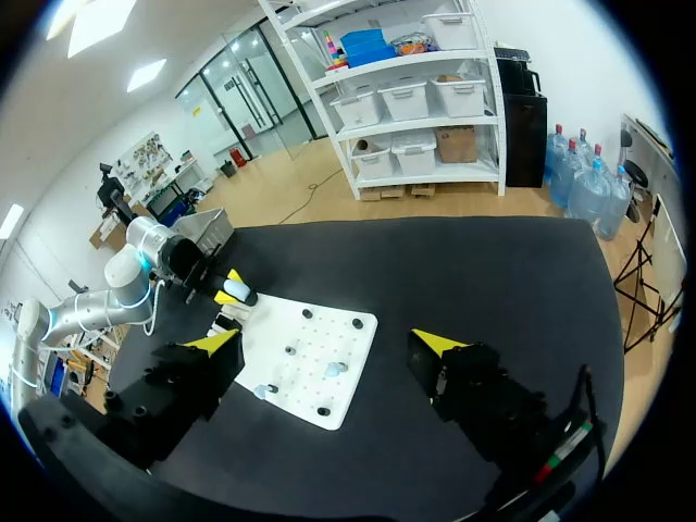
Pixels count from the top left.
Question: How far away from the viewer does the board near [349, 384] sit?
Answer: Measured from the camera, the board near [349, 384] is 239 millimetres away.

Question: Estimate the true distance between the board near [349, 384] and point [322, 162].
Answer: Measured in 3D, the distance from the board near [349, 384] to point [322, 162] is 2704 millimetres.

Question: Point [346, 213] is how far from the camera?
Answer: Seen from the camera, point [346, 213] lies at a depth of 1772 millimetres.

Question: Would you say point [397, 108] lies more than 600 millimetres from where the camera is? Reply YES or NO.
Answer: YES

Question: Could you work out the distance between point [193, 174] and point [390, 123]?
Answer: A string stretched from point [193, 174] to point [390, 123] would measure 4193 millimetres.

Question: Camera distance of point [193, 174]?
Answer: The range from the camera to point [193, 174] is 3819 millimetres.

